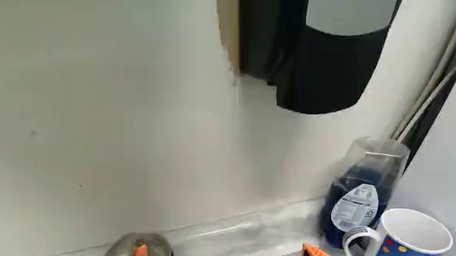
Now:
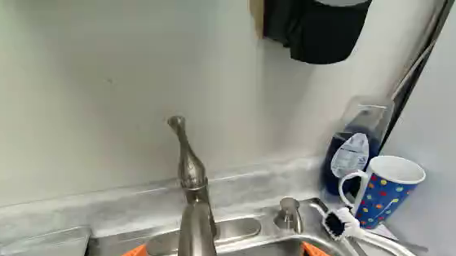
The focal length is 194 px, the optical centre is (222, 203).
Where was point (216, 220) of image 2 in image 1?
out of view
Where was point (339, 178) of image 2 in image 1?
[343, 233]
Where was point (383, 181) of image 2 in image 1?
[402, 248]
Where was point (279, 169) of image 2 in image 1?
[269, 219]
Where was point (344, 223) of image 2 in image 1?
out of view
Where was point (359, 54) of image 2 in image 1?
hidden
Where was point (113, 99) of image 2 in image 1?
[42, 157]
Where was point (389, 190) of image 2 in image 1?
out of view
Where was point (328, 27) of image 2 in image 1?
[330, 65]
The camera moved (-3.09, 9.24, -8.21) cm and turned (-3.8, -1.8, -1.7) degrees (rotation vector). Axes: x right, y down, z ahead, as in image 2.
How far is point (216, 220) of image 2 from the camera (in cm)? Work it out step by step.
Match in image 1: out of view, so can't triangulate
Depth by eye ≈ 47.5 cm
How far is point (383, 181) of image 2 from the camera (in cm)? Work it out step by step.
Match in image 1: (402, 248)
Lens distortion: small
Corrected for the turn = (402, 248) rotated by (3.8, 1.8, 1.7) degrees = (410, 241)
Disparity in y = 241 − 181 = 60 px
Pixels from centre = 241 − 203 = 38 px
Depth = (focal length × move down − pixels from centre × move ahead) ÷ disparity = (194 × 9.24 − 38 × (-8.21)) ÷ 60 = (1792.56 − (-311.98)) ÷ 60 = 2104.54 ÷ 60 = 35.1 cm
